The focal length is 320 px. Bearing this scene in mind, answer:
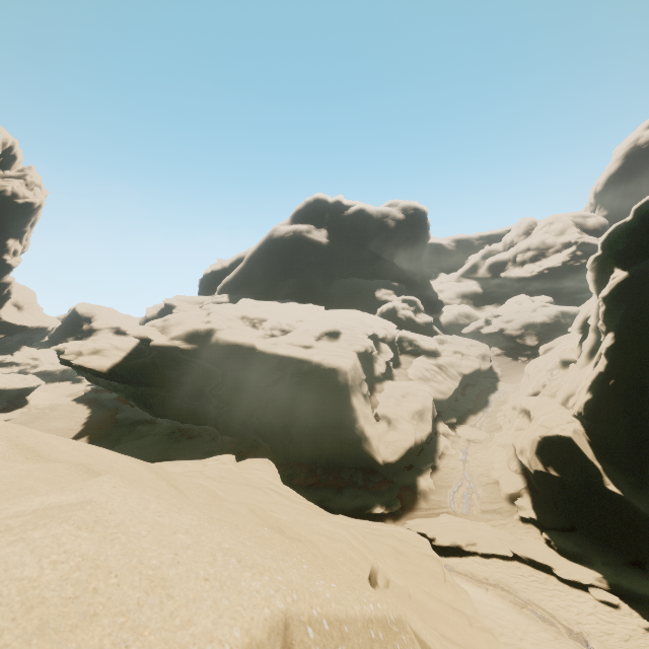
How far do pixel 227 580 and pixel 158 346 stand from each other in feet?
110

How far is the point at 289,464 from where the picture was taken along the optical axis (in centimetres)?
2716

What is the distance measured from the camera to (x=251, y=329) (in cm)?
3428

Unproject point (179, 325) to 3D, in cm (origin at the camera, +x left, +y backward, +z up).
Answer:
(1482, -3328, -5)

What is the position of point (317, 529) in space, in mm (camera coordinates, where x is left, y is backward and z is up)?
(136, -6711, -4247)

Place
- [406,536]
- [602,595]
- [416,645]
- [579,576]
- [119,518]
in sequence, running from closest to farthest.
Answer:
[119,518] → [416,645] → [406,536] → [602,595] → [579,576]

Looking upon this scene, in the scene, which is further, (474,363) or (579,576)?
(474,363)

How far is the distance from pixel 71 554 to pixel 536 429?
25659 mm

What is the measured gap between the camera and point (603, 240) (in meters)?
19.2

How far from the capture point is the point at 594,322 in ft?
70.1

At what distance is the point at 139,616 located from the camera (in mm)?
430

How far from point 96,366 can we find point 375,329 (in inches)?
1113

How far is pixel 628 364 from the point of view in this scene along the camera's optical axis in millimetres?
16750

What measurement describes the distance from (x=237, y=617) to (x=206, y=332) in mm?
33527

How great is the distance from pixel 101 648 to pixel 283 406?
27.5 metres

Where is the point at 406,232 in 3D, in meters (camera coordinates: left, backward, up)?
(-18.58, -73.88, 20.89)

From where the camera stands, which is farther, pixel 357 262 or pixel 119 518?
pixel 357 262

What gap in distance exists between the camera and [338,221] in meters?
76.8

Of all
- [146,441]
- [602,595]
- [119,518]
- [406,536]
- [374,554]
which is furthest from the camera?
[146,441]

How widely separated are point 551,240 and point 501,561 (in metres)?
73.7

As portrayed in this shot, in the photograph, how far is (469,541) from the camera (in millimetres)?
18250

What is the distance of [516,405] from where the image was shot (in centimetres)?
2675

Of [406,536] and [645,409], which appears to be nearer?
[406,536]
